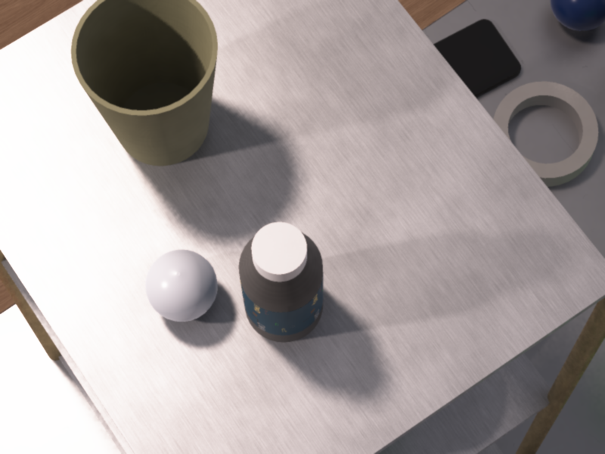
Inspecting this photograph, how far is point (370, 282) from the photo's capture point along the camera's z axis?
3.105 feet

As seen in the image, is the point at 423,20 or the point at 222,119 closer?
the point at 222,119

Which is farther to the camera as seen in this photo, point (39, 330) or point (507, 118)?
point (507, 118)

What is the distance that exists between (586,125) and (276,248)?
2.653 feet

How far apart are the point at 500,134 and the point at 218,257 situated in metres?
0.19

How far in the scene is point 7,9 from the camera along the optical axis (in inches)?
103.61

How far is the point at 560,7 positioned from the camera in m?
1.61

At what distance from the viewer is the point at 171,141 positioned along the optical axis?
0.93m

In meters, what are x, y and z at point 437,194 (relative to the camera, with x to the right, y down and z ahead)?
(0.083, -0.020, 0.966)

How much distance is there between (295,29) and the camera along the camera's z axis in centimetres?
100.6

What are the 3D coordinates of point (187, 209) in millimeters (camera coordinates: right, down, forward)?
(-71, -11, 964)

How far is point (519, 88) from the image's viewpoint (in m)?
1.60

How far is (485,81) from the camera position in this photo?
1.62 metres

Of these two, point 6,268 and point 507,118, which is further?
point 507,118

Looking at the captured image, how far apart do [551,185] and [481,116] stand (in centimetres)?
62.2

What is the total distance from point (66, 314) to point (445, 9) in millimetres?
1771

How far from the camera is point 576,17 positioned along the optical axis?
160.4 centimetres
